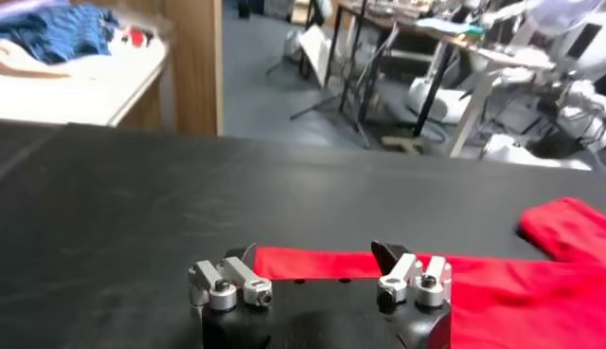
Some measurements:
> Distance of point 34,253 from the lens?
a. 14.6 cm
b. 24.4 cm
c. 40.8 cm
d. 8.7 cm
b
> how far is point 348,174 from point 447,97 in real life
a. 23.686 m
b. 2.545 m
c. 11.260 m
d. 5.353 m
b
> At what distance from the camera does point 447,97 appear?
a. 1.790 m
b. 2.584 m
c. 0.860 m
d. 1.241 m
b
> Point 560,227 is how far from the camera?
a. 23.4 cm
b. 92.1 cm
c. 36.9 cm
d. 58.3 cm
c
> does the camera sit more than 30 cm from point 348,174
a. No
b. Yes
b
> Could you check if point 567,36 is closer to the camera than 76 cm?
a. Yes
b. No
b
